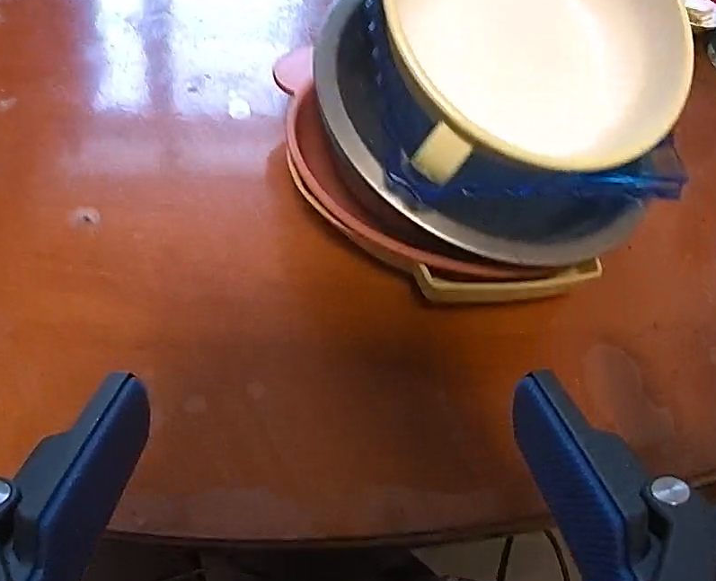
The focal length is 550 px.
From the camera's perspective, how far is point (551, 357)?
210 mm

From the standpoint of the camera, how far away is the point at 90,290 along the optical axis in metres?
0.190

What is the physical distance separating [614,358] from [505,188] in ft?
0.329

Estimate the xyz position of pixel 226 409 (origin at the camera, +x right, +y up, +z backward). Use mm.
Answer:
(-43, -40, -177)

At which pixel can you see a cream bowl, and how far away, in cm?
(539, 25), 17.4 cm

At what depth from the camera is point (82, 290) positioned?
189 mm

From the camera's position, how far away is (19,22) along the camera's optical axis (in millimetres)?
276

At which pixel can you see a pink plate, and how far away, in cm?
[341, 196], 19.5 cm

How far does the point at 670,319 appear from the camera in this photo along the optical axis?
0.759ft

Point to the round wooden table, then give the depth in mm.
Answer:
(27, 160), 217 mm

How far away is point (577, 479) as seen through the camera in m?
0.085

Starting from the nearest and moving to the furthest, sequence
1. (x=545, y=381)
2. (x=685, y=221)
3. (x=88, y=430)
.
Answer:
(x=88, y=430) → (x=545, y=381) → (x=685, y=221)

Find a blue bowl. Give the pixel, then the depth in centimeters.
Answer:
[521, 187], 16.6 centimeters

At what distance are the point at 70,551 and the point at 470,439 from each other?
0.142 m

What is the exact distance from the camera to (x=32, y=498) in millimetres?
71

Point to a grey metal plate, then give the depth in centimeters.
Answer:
(521, 236), 17.5 centimeters

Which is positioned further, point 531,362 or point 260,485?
point 531,362

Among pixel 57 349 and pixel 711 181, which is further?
pixel 711 181

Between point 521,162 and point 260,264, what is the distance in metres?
0.106

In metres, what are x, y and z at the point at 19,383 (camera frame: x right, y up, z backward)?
(-0.116, -0.036, -0.164)

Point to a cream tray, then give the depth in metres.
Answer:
[512,290], 0.201 metres

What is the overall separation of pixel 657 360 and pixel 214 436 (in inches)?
7.26

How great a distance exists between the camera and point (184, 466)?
0.163 m
